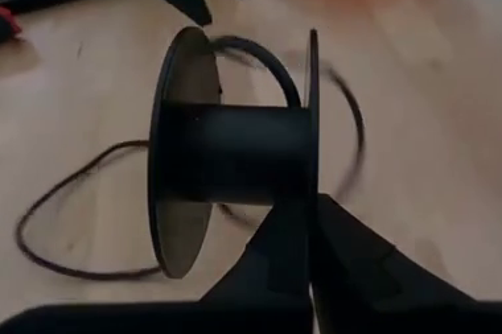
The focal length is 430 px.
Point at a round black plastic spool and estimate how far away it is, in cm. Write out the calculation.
Location: (233, 153)
Opposite edges: (149, 153), (317, 153)
Size in pixels = 317 − 149 = 168 px
Physical size ≈ 4.2 cm
Depth = focal length × physical size / size in pixels = 430 × 4.2 / 168 = 10.8 cm
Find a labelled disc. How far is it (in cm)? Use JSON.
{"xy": [189, 78], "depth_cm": 12.5}
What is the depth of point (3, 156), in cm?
36.0
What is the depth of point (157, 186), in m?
0.107
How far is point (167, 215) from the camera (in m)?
0.111
